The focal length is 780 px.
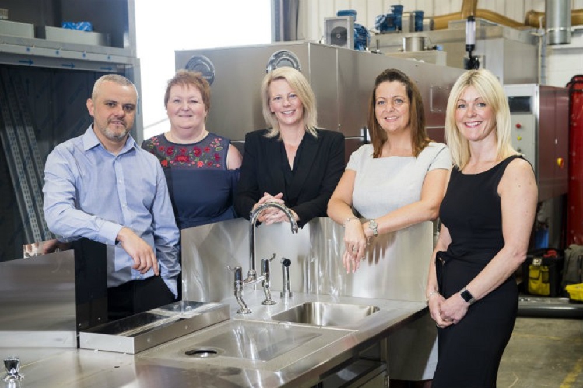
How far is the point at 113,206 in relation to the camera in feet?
8.43

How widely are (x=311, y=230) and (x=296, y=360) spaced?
902 mm

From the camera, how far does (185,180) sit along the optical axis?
3.09m

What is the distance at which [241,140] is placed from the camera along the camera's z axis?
12.8 feet

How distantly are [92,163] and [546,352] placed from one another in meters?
3.42

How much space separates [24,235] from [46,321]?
54.5 inches

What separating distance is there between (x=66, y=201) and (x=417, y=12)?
5419 millimetres

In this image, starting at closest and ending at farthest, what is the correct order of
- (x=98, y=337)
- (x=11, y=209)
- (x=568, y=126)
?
(x=98, y=337)
(x=11, y=209)
(x=568, y=126)

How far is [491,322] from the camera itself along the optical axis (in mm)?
2410

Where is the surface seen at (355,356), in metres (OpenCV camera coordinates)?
(0.19, 0.48, 2.30)

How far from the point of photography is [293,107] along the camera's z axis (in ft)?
10.1

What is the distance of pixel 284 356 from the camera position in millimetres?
2094

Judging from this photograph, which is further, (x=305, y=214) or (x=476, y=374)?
(x=305, y=214)

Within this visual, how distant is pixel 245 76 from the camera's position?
151 inches

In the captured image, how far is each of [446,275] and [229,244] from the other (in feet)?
2.83

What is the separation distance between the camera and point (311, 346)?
86.7 inches

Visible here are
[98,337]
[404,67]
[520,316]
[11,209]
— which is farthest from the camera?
[520,316]

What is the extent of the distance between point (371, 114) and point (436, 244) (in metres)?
0.59

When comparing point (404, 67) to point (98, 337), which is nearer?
point (98, 337)

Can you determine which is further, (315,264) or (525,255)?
(315,264)

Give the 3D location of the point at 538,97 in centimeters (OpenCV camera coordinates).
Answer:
(206, -81, 648)

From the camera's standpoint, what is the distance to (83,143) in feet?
8.36

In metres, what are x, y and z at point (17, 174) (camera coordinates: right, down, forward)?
(-1.19, -0.08, 3.37)
